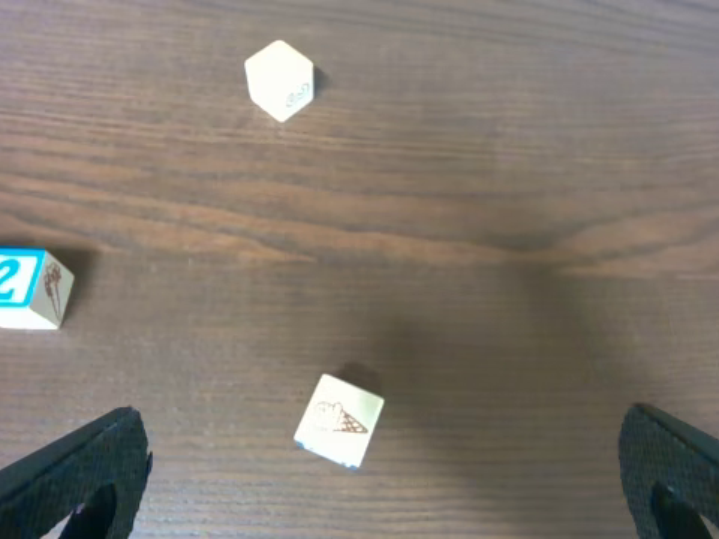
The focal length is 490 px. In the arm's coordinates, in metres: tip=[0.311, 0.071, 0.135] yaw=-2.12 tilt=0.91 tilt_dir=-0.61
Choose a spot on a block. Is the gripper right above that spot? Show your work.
Block: pixel (342, 413)
Going straight down, the gripper lands at: (350, 488)
Offset right in the picture ≈ -0.006 m
Offset up in the picture ≈ 0.027 m
Picture right, in the arm's axes = (cos(yaw), sin(yaw)) = (cos(-2.12), sin(-2.12)) = (-0.522, -0.853)
Picture up, in the arm's axes = (-sin(yaw), cos(yaw)) = (0.853, -0.522)
Move = offset right · picture right + offset up · picture up = -0.006 · (-0.522, -0.853) + 0.027 · (0.853, -0.522) = (0.026, -0.009) m
Goal = tip + move = (0.311, 0.071) + (0.026, -0.009) = (0.337, 0.062) m
Distance to move = √(0.026² + (-0.009)²) = 0.028 m
Lined up (within 0.02 m)? 0.028 ≥ 0.02, so no
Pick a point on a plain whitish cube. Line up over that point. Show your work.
Plain whitish cube: pixel (279, 68)
Going straight down, the gripper lands at: (350, 488)
Offset right in the picture ≈ -0.053 m
Offset up in the picture ≈ 0.226 m
Picture right, in the arm's axes = (cos(yaw), sin(yaw)) = (cos(-2.12), sin(-2.12)) = (-0.522, -0.853)
Picture up, in the arm's axes = (-sin(yaw), cos(yaw)) = (0.853, -0.522)
Move = offset right · picture right + offset up · picture up = -0.053 · (-0.522, -0.853) + 0.226 · (0.853, -0.522) = (0.220, -0.073) m
Goal = tip + move = (0.311, 0.071) + (0.220, -0.073) = (0.531, -0.002) m
Distance to move = √(0.220² + (-0.073)²) = 0.232 m
Lined up already (within 0.02 m)? 0.232 ≥ 0.02, so no
